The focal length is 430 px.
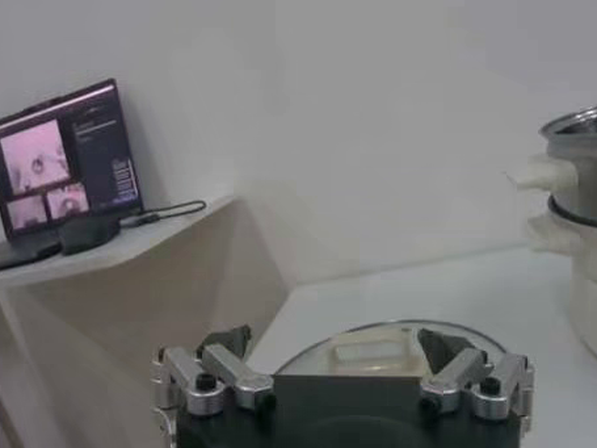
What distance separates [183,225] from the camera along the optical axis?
63.1 centimetres

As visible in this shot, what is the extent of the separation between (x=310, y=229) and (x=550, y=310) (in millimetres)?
422

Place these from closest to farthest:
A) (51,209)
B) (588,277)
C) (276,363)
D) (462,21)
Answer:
(588,277)
(276,363)
(462,21)
(51,209)

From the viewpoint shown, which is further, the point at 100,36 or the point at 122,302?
the point at 122,302

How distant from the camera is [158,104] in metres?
0.828

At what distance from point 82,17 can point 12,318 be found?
737 millimetres

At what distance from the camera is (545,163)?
37.3cm

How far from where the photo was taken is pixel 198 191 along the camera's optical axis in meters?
0.850

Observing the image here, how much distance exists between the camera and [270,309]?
871mm

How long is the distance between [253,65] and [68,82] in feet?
1.290

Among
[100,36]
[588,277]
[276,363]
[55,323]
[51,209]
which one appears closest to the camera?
[588,277]

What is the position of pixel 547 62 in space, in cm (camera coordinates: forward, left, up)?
(62.6, -37.3, 24.1)

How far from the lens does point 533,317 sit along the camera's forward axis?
498mm

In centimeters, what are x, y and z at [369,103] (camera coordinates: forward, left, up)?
(71.5, -11.9, 20.0)

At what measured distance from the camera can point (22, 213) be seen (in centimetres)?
93.0

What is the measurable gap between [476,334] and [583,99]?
404mm

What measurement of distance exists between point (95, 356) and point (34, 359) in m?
0.191

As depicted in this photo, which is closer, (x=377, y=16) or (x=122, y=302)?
(x=377, y=16)

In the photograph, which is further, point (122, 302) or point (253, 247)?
point (122, 302)

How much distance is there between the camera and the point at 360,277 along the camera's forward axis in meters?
0.773

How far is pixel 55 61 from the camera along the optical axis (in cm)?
86.9

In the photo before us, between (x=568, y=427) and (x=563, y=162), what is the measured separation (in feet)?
0.726

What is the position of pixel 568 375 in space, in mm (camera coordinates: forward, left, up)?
(395, -259, -144)
